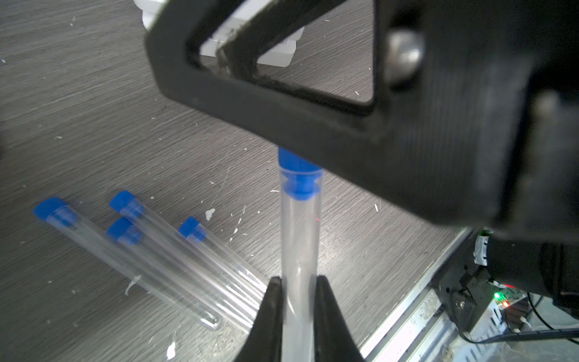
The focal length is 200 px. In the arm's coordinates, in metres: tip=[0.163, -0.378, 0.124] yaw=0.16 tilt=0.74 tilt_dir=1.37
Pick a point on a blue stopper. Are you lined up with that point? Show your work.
Blue stopper: pixel (188, 230)
Where the gripper would land if it went straight down: (258, 255)
Error right in the image ~ -0.062 m
Error up in the image ~ 0.023 m
Image right, in the arm's axes = (cos(yaw), sin(yaw)) = (cos(0.16), sin(0.16)) = (0.987, 0.159)
Image up, in the arm's axes = (-sin(yaw), cos(yaw)) = (-0.159, 0.987)
Move = error right * image right + error up * image up = -0.062 * (0.987, 0.159) + 0.023 * (-0.159, 0.987) = (-0.065, 0.013) m
New position = tip + move = (0.163, -0.378) + (-0.065, 0.013) = (0.098, -0.365) m
Length of the move = sqrt((-0.065)**2 + 0.013**2) = 0.066 m
Lined up (within 0.02 m)? 0.066 >= 0.02, so no
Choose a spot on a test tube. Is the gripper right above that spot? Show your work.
Test tube: pixel (53, 211)
Where the gripper would land if it went straight down: (258, 255)
Error right in the image ~ -0.152 m
Error up in the image ~ 0.037 m
Image right, in the arm's axes = (cos(yaw), sin(yaw)) = (cos(0.16), sin(0.16)) = (0.987, 0.159)
Image up, in the arm's axes = (-sin(yaw), cos(yaw)) = (-0.159, 0.987)
Move = error right * image right + error up * image up = -0.152 * (0.987, 0.159) + 0.037 * (-0.159, 0.987) = (-0.156, 0.012) m
New position = tip + move = (0.163, -0.378) + (-0.156, 0.012) = (0.007, -0.366) m
Length of the move = sqrt((-0.156)**2 + 0.012**2) = 0.156 m
Lined up (within 0.02 m)? 0.156 >= 0.02, so no
